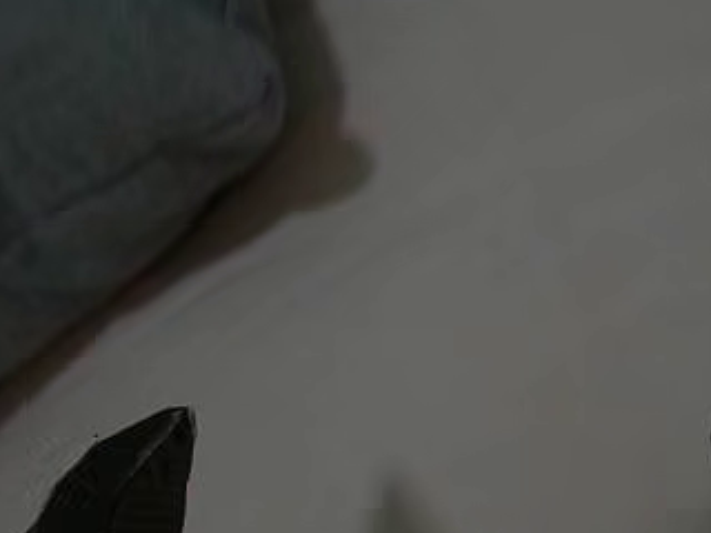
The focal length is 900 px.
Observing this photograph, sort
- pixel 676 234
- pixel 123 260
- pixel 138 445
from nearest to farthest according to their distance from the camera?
1. pixel 138 445
2. pixel 676 234
3. pixel 123 260

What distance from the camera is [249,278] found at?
0.252 meters

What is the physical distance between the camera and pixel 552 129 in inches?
8.28

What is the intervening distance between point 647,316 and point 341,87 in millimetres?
133

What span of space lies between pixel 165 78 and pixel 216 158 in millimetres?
26

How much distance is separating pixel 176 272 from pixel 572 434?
5.76 inches

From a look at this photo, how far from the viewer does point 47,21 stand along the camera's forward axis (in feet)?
0.662

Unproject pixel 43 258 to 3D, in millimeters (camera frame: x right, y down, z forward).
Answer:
(-81, -2, 235)

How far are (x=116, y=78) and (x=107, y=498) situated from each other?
0.135 m

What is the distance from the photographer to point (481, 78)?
0.235 m

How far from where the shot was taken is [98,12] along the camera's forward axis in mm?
201

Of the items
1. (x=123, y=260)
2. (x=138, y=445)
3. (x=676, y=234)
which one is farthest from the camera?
(x=123, y=260)

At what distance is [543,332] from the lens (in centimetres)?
18.4

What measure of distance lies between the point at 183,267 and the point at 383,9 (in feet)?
0.325

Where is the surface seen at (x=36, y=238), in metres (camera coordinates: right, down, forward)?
(-0.080, -0.007, 0.228)

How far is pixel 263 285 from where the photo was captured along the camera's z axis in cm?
24.7

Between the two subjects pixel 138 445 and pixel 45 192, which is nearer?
pixel 138 445

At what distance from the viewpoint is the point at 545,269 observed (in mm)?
192

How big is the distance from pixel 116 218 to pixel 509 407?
0.359 feet

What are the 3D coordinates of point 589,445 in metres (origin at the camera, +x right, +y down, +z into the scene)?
(0.044, 0.033, 0.164)

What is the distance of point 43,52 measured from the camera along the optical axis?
0.202 meters
